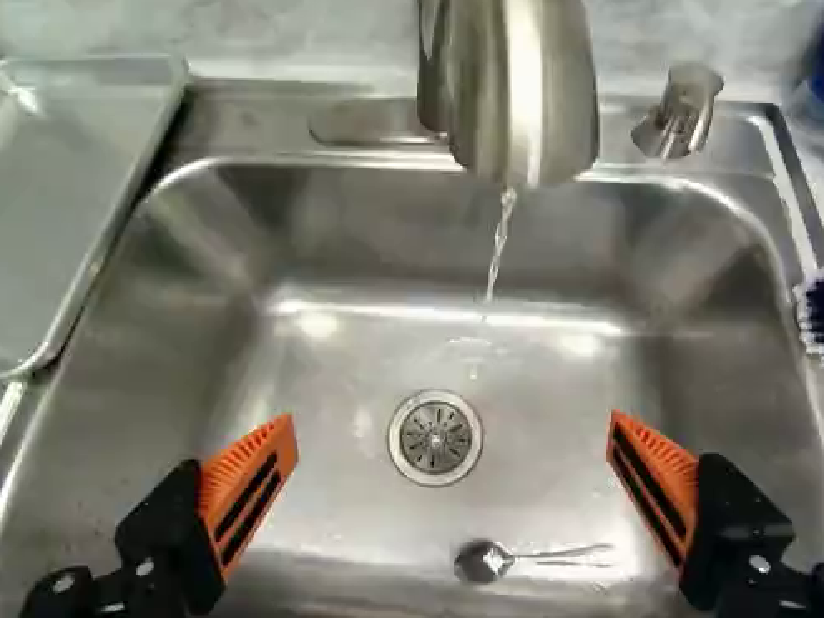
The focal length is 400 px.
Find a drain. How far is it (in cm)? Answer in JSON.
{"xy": [434, 437], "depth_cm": 47.8}
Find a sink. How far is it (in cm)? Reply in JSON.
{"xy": [319, 391], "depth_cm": 49.2}
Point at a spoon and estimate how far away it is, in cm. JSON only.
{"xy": [484, 562], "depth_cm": 42.7}
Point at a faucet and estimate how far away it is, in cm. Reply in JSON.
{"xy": [525, 67], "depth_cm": 12.0}
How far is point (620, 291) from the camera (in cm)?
45.9
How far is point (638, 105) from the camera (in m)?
0.38
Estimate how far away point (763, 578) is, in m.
0.10
